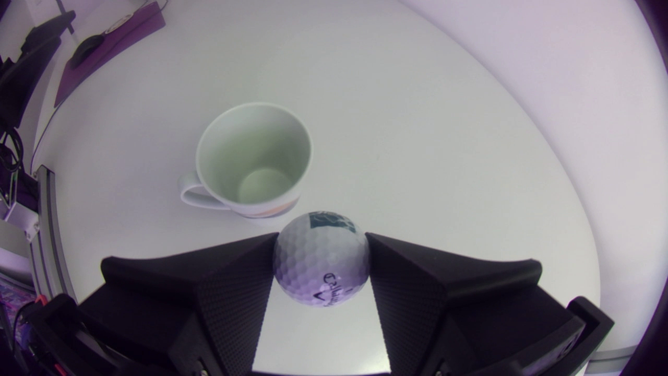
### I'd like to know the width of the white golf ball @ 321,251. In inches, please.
1.9

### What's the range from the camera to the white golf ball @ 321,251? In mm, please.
107

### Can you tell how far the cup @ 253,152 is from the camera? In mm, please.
215

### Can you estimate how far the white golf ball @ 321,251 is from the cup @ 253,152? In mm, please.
138

